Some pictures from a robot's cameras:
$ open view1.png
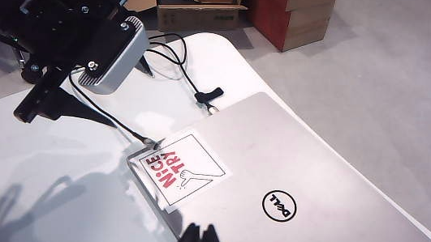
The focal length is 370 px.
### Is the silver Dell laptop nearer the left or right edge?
right

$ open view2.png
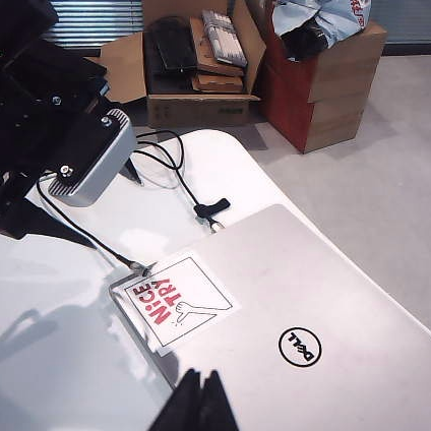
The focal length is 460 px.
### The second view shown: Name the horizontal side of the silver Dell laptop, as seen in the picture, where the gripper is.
left

